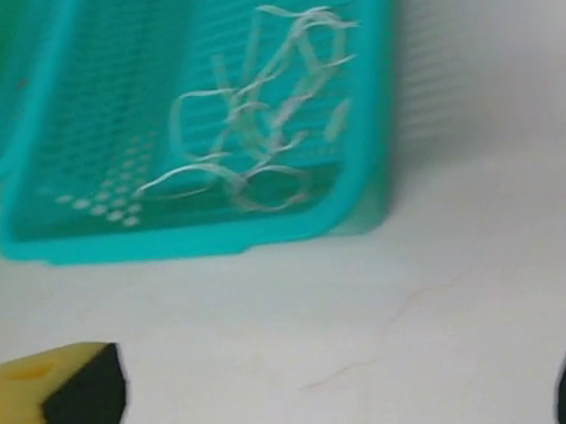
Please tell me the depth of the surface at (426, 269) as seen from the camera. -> Roughly 13.0 inches
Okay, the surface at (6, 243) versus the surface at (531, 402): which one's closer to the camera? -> The surface at (531, 402)
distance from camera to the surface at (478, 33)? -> Roughly 14.4 inches
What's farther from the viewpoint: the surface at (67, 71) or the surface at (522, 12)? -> The surface at (67, 71)
